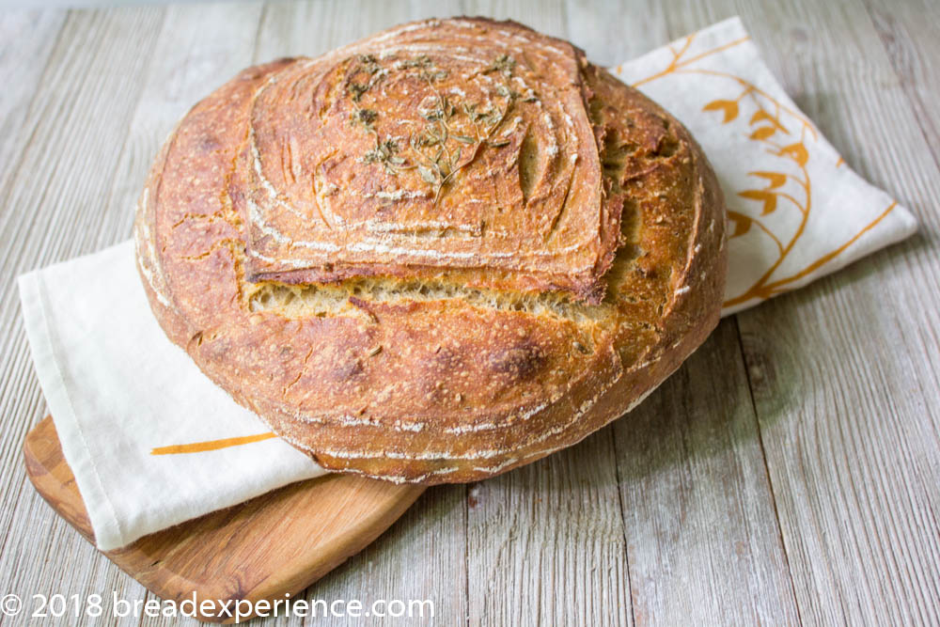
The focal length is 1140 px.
The loaf of bread seen at (435,248) is approximately 24.1 cm in width.
To grasp the thyme sprig seen at (437,122), the gripper must open about 6.0 cm.
The distance from the camera to the loaf of bread seen at (435,248) is 46.3 cm.
